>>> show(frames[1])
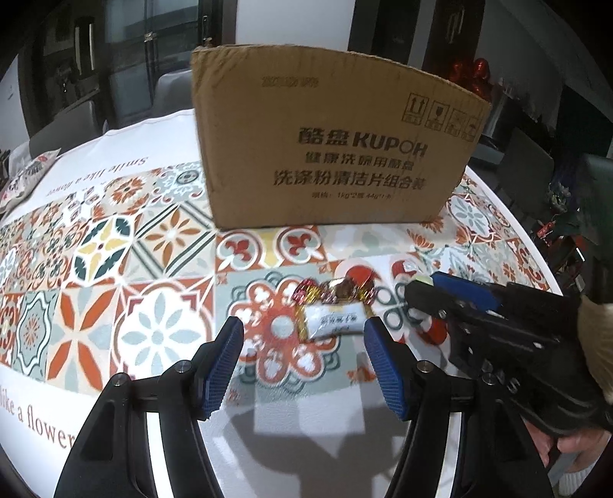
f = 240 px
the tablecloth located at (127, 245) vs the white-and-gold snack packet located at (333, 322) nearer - the white-and-gold snack packet
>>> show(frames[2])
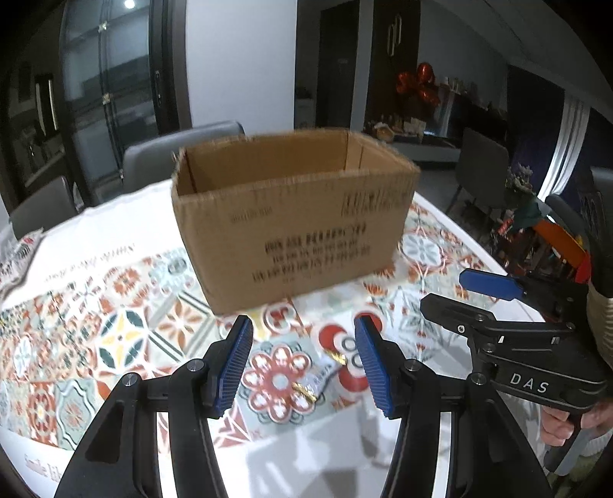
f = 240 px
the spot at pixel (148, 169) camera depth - 51 centimetres
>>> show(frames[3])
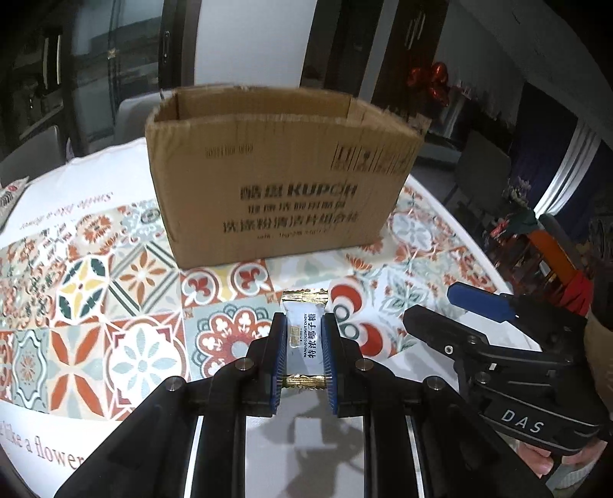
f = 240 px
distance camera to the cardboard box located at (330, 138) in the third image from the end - 14 centimetres
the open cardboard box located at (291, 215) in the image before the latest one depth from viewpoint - 19 centimetres
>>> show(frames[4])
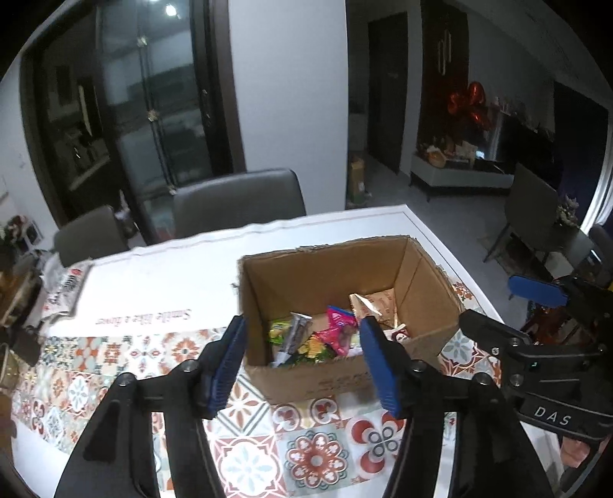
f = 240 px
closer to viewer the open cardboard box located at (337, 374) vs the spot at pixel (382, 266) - the open cardboard box located at (337, 374)
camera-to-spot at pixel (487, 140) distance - 197 centimetres
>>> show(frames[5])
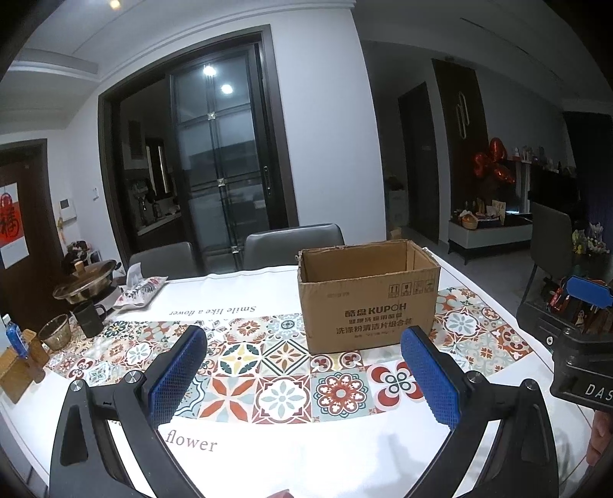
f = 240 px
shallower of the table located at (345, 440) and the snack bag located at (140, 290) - the table
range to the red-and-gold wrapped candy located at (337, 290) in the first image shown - 16 centimetres
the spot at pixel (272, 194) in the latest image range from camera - 155 centimetres
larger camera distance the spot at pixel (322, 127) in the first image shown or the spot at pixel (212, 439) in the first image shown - the spot at pixel (322, 127) in the first image shown
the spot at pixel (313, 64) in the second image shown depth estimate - 254 centimetres
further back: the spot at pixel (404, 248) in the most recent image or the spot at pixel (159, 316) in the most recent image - the spot at pixel (159, 316) in the most recent image
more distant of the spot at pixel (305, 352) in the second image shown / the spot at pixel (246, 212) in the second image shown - the spot at pixel (305, 352) in the second image shown
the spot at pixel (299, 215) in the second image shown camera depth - 19 centimetres
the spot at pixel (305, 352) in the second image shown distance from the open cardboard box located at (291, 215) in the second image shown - 14 centimetres
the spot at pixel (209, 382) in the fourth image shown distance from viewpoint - 7 centimetres
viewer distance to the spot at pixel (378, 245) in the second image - 26 centimetres
